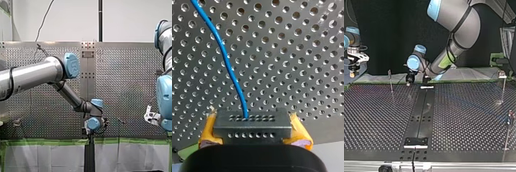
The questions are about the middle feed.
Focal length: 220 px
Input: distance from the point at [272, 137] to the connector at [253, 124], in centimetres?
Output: 1.2 centimetres
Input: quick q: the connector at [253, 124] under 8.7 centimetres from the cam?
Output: no
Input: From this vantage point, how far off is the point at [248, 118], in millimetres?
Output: 119 millimetres
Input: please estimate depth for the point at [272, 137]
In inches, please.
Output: 4.4 inches
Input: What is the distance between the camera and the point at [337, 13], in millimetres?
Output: 252 millimetres
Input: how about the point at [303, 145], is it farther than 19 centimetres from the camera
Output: no
